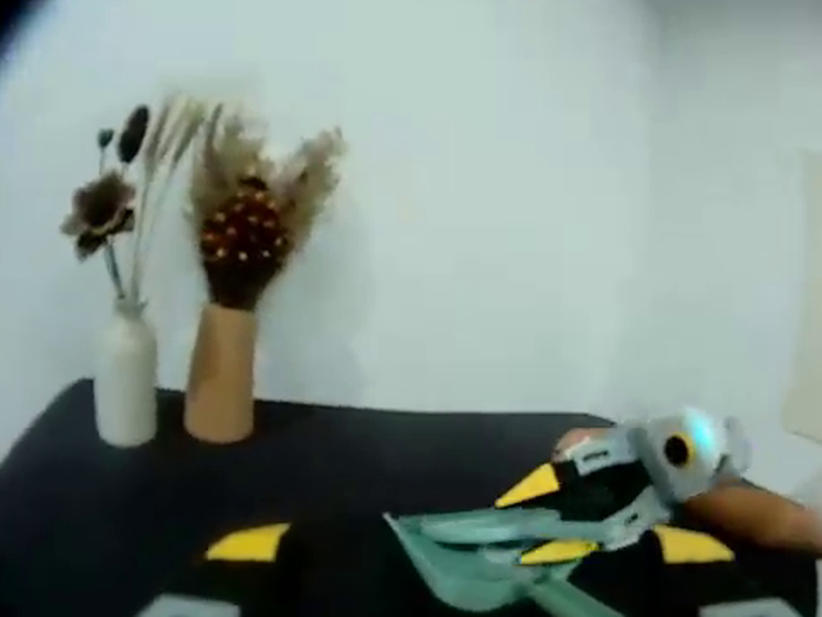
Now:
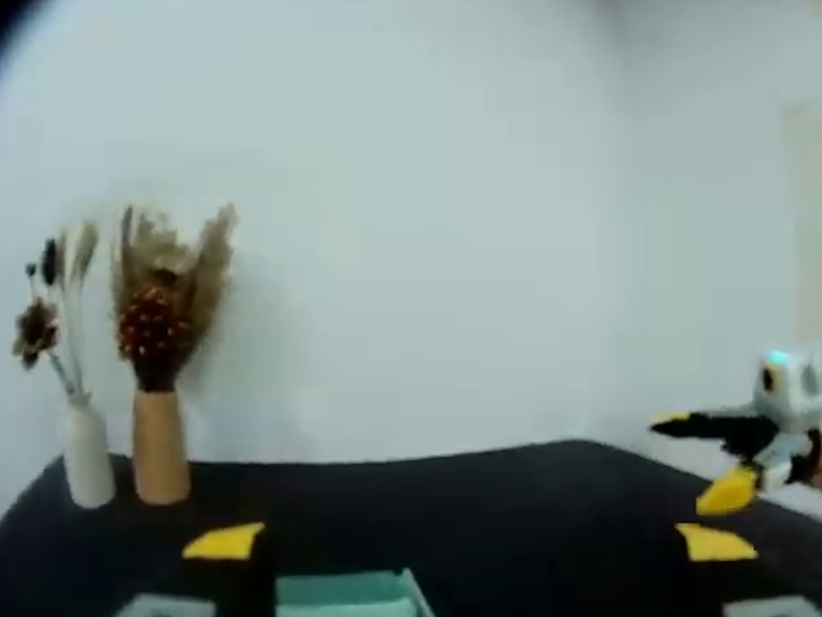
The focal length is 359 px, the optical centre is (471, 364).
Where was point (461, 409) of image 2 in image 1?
[503, 369]
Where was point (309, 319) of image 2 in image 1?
[387, 261]
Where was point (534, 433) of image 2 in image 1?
[555, 401]
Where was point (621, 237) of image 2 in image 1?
[647, 235]
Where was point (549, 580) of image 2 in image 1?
hidden
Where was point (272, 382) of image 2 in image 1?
[339, 320]
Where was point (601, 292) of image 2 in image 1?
[623, 280]
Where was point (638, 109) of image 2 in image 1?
[677, 123]
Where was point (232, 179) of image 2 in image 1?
[328, 106]
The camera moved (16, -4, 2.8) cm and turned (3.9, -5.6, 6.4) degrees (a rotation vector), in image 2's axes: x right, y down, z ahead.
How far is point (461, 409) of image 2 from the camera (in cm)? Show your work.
In image 1: (503, 369)
Lens distortion: small
Corrected for the turn = (503, 369) rotated by (-3.9, 5.6, -6.4) degrees = (541, 388)
Parallax in x = 541 - 461 = 80 px
Pixels from centre = 541 - 471 = 70 px
Depth = (focal length * move right - pixels from centre * move ahead) / parallax = (359 * 16 - 70 * 2.8) / 80 = (5744 - 196) / 80 = 5548 / 80 = 69.3 cm
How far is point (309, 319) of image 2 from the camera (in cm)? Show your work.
In image 1: (387, 261)
Lens distortion: too large to triangulate
Depth: about 51.5 cm
